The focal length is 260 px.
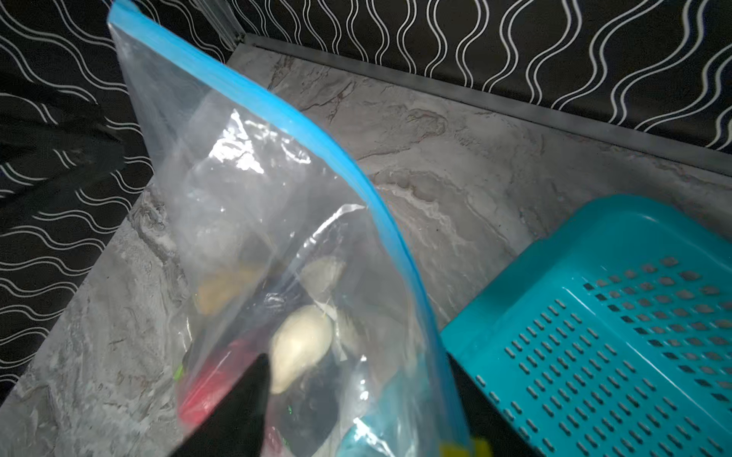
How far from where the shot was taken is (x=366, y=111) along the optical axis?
35.5 cm

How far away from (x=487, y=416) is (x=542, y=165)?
28.8 centimetres

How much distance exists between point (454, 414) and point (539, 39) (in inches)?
13.02

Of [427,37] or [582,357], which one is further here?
[427,37]

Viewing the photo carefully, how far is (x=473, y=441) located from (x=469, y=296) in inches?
8.23

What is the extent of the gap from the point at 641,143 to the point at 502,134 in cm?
13.4

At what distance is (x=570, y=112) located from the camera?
303 mm

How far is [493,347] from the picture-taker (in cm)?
23.9

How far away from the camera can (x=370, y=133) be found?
0.343 meters

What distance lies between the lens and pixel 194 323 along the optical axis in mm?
335

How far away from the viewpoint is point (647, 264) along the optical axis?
16.7 cm

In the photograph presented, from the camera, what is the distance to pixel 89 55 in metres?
0.369

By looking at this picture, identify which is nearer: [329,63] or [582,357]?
[582,357]

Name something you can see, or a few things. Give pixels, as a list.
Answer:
- zipper [277, 107]

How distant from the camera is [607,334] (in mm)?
220

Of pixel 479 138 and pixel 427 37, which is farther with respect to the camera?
pixel 427 37

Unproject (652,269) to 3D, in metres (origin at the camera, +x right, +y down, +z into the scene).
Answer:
(0.196, 0.029, 0.167)

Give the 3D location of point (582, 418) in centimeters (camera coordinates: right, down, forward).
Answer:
(18.9, 15.2, 21.0)
